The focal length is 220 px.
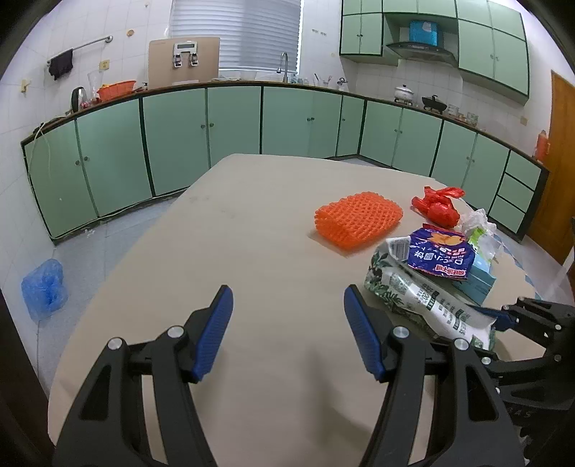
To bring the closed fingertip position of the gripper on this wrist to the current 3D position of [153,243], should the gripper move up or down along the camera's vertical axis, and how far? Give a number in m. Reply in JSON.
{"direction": "up", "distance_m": 0.026}

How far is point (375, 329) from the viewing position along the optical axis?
0.264ft

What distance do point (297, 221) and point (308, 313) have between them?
5.40 inches

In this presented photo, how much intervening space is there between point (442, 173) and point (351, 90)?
174.9cm

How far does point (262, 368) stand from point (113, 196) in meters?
1.505

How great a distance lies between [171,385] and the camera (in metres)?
0.049

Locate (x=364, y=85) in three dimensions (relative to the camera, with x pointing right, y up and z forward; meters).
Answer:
(1.038, 2.105, 2.438)

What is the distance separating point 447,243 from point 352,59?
3192 millimetres

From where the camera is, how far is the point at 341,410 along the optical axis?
10.6 cm

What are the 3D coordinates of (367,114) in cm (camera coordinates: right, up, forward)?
(88.4, 138.7, 213.8)

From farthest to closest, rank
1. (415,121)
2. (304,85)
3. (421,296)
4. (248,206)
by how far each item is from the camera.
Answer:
(415,121)
(304,85)
(248,206)
(421,296)

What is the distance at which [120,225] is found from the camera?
111.5 centimetres

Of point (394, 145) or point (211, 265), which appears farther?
point (394, 145)

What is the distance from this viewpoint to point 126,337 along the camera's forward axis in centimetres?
12.9

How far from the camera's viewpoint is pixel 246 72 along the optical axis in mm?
1275

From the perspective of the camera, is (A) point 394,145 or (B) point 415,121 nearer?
(B) point 415,121

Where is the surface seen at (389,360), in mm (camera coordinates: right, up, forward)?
(36, -44, 65)

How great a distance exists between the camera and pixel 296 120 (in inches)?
66.41

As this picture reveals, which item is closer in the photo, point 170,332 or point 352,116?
point 170,332

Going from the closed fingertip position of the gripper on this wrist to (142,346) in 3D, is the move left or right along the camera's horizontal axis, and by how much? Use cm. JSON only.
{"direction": "left", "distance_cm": 6.1}

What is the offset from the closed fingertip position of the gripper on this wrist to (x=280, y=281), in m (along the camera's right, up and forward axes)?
(-0.008, -0.005, 0.066)

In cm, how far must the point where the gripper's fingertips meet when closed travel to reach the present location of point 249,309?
5.6

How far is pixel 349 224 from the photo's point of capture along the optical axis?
0.232 metres

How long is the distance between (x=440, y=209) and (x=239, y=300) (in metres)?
0.310

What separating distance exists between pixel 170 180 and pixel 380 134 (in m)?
2.123

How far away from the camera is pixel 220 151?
1444 mm

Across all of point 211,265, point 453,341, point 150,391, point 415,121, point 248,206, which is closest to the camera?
point 453,341
